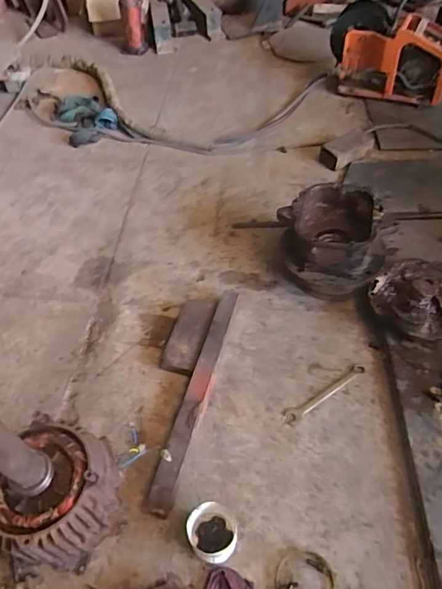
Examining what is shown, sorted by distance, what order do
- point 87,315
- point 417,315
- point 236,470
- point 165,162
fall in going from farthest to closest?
point 165,162
point 87,315
point 417,315
point 236,470

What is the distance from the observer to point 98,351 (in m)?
1.270

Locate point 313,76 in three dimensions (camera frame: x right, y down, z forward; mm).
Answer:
(413, -973, 2079)

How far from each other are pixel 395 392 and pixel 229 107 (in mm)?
1353

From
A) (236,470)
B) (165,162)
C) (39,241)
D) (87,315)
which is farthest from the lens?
(165,162)

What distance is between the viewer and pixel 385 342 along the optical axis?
4.091 feet

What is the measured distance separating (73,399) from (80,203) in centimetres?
76.0

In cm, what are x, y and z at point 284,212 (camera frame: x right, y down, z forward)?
(17.8, -23.2, 131.6)

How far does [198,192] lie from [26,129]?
37.06 inches

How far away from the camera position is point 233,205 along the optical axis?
1650 mm

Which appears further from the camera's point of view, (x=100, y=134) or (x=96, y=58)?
(x=96, y=58)

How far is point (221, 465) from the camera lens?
108.5 cm

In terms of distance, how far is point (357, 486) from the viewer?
104.4cm

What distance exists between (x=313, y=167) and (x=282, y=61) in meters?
0.780

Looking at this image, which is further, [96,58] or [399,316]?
[96,58]

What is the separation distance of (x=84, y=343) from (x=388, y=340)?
0.828 metres

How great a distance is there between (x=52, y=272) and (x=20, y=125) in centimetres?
94.8

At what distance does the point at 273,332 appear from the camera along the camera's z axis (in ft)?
4.280

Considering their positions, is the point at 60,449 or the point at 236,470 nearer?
the point at 60,449

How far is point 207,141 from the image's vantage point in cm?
185.1

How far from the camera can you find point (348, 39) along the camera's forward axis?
1.895 meters

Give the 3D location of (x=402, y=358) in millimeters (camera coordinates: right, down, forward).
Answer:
(472, 165, 1210)

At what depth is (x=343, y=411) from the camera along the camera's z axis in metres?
1.157
